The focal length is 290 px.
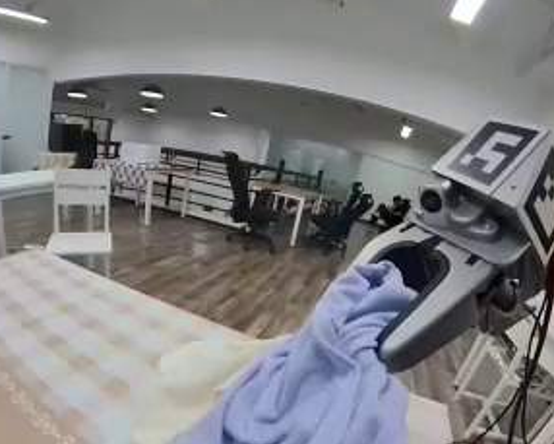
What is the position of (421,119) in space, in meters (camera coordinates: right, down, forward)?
(1.852, -1.454, 3.712)

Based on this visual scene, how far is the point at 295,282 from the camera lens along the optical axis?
2996 millimetres

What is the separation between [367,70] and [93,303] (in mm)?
4218

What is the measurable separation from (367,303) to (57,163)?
5368 mm

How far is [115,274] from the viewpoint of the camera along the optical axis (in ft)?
7.69

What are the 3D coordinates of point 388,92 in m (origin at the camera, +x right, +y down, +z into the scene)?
(1.400, -1.774, 3.751)

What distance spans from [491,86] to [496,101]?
21.9 cm

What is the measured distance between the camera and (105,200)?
1.94 metres

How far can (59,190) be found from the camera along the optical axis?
1.76m

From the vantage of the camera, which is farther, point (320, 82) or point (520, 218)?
point (320, 82)

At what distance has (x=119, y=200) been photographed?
506.8cm

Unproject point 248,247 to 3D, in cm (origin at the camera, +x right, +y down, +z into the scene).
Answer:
(-36.6, 31.8, 383.7)

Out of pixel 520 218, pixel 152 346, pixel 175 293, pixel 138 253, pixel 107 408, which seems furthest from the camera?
pixel 138 253

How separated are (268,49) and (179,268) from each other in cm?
324.5

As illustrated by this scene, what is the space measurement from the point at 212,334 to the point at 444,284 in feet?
1.37

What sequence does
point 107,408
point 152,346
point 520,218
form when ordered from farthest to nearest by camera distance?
point 152,346 > point 107,408 > point 520,218

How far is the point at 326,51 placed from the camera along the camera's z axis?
153.32 inches

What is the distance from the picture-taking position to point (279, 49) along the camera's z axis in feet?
13.28

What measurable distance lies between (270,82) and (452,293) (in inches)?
176.14

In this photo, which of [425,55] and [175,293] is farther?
[425,55]

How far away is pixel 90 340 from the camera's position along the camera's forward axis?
40.2cm

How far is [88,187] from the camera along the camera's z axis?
1.87 m

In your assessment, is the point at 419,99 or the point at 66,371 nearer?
the point at 66,371
